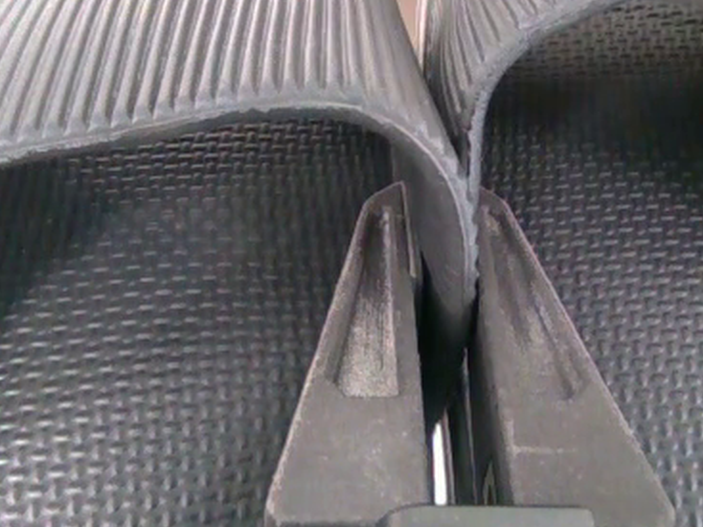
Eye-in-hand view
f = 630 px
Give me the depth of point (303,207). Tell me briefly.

Roughly 170 mm.

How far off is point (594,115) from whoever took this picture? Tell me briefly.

182 mm, roughly.

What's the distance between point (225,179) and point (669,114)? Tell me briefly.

approx 133 mm

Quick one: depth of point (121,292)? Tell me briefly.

The camera is 163 mm from point (121,292).

